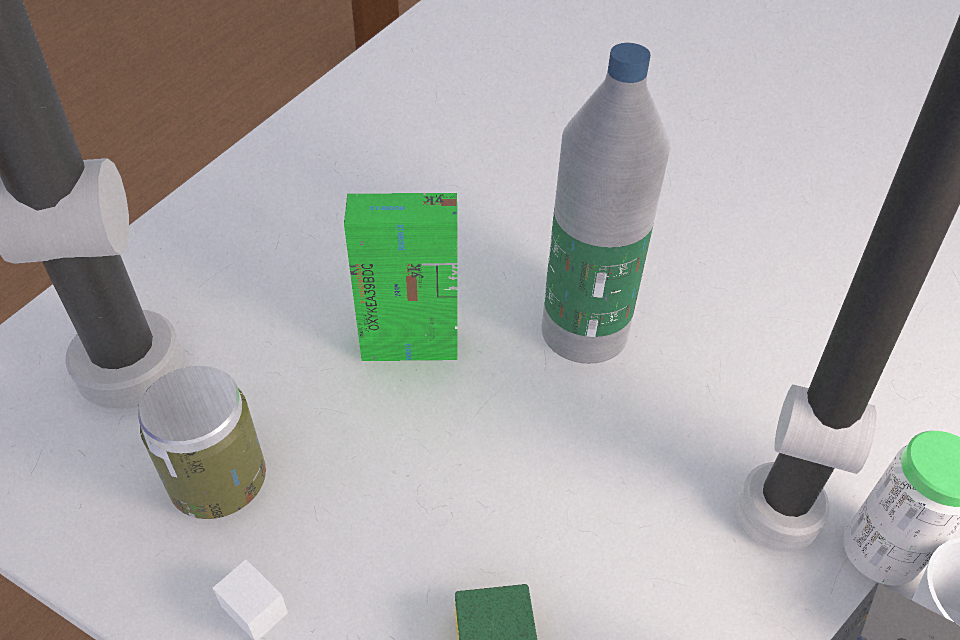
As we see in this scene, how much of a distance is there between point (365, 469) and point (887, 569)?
0.43 meters

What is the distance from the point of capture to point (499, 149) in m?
1.07

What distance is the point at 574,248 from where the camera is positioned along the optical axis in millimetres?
740

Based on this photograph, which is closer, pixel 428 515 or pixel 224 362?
pixel 428 515

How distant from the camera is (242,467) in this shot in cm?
69.0

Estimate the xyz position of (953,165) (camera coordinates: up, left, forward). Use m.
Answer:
(0.089, -0.272, 0.493)

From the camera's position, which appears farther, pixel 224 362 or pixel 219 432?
pixel 224 362

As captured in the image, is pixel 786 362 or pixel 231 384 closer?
pixel 231 384

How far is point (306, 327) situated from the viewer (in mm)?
865

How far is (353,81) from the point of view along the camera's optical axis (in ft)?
3.83

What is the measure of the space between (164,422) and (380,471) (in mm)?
192

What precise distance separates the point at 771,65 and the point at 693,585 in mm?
815

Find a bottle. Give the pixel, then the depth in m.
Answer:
[604, 212], 0.699 m

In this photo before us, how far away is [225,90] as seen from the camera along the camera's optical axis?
2.73 meters

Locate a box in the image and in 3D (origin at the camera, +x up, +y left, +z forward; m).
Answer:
[404, 274], at (0.040, 0.066, 0.750)

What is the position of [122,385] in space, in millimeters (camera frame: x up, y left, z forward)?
(-59, 321, 770)

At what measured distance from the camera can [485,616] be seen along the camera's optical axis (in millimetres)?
630

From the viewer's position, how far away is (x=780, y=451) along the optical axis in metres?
0.63

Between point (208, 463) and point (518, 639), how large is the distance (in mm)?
267
